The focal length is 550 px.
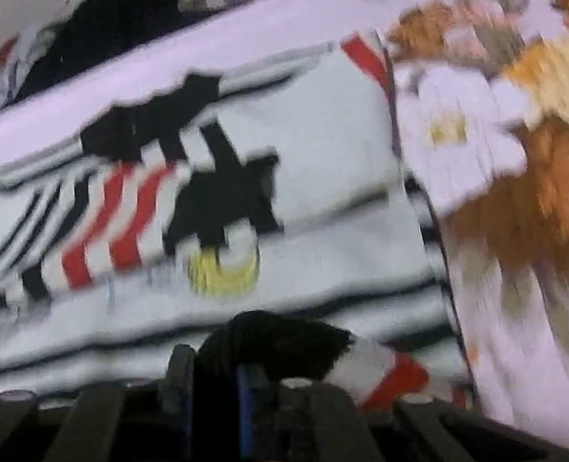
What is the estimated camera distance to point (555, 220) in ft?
0.955

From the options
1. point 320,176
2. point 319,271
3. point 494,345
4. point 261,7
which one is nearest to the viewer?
point 494,345

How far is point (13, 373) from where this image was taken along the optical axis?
341mm

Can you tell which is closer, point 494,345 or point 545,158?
point 494,345

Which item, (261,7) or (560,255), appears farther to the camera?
(261,7)

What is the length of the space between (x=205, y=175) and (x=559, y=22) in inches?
12.86

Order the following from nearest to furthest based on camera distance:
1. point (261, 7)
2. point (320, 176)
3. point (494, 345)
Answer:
point (494, 345)
point (320, 176)
point (261, 7)

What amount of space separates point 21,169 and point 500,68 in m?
0.475

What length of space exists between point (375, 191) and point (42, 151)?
0.391 m

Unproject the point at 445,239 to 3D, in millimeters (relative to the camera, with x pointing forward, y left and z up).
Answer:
(309, -93, -5)

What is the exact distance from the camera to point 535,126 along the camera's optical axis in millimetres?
344

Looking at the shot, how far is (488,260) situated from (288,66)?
28.4 centimetres

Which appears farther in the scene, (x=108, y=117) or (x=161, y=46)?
(x=161, y=46)

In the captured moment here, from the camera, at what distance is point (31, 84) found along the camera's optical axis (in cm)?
130.5

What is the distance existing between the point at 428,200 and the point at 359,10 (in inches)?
11.82

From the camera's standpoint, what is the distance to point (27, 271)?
38.7 centimetres

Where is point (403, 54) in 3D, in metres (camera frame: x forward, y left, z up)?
(0.458, -0.106, 0.151)

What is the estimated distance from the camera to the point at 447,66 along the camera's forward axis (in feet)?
1.393

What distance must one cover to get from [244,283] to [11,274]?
191mm

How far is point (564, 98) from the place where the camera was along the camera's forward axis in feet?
1.152

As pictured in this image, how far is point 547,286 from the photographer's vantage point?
0.869 feet

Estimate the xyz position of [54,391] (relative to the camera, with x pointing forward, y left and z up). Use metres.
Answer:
(0.315, 0.141, -0.101)

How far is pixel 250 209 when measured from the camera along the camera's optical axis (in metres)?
0.364
